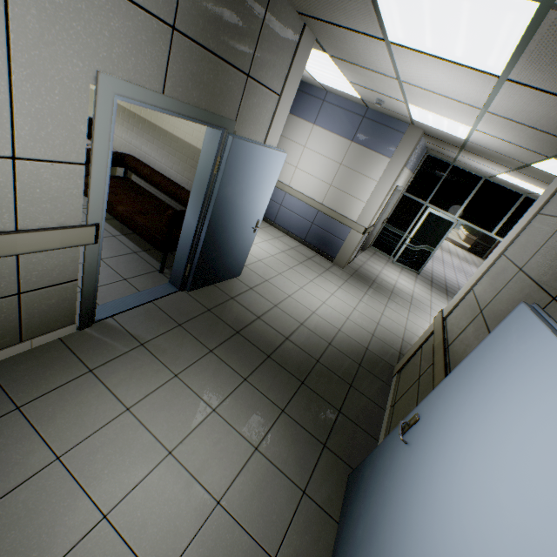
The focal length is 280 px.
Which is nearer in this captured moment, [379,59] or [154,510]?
[154,510]

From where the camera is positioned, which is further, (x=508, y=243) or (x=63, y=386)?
(x=508, y=243)

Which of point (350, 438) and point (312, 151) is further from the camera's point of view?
point (312, 151)

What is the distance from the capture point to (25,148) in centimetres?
164

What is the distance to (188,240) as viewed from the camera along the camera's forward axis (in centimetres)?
342

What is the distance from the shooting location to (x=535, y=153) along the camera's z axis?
12.1 ft

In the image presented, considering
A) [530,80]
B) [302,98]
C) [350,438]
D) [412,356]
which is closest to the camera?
[530,80]

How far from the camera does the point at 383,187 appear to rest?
6.02 m

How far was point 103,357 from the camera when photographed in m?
2.56

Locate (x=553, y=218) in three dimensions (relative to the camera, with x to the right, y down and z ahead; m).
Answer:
(2.42, -0.52, 2.45)

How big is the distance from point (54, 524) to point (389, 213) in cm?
951

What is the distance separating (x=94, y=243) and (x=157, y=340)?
1182 mm

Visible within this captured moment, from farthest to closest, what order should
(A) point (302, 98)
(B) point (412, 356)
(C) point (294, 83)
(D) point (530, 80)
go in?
(A) point (302, 98), (B) point (412, 356), (C) point (294, 83), (D) point (530, 80)

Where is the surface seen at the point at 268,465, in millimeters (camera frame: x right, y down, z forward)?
(-84, 1563, 2332)

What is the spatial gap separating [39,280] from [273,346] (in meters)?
2.44

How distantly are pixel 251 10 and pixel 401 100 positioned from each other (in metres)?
2.71

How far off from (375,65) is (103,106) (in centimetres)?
295

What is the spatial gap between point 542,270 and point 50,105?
3.47m

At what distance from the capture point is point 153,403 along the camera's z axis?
239 cm

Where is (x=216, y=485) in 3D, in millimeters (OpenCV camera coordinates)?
(-462, 1535, 2068)

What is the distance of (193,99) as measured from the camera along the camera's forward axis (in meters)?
2.37

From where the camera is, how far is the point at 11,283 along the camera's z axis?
198 centimetres

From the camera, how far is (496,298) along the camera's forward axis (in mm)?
2510
